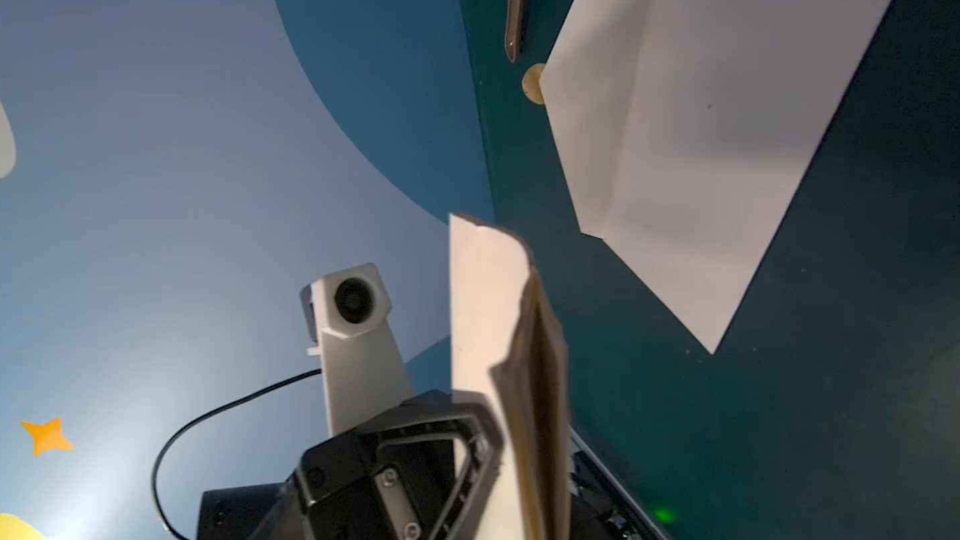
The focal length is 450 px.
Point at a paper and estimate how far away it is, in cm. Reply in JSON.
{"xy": [731, 3], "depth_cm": 19.8}
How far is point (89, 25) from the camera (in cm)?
49.0
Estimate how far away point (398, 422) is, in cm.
17.8
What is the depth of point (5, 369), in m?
0.56
